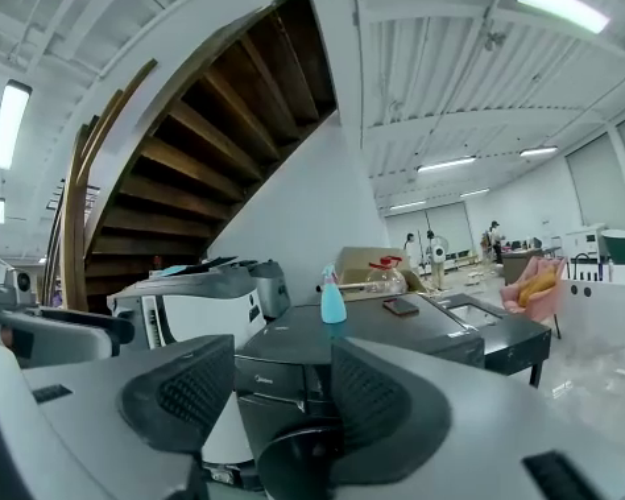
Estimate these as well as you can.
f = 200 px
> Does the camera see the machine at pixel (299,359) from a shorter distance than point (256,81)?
yes
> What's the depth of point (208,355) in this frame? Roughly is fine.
76 millimetres
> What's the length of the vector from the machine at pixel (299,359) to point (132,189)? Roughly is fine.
1335 millimetres
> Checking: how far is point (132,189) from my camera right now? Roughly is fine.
894 millimetres
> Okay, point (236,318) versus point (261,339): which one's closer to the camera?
point (261,339)
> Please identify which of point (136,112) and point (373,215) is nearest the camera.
point (136,112)
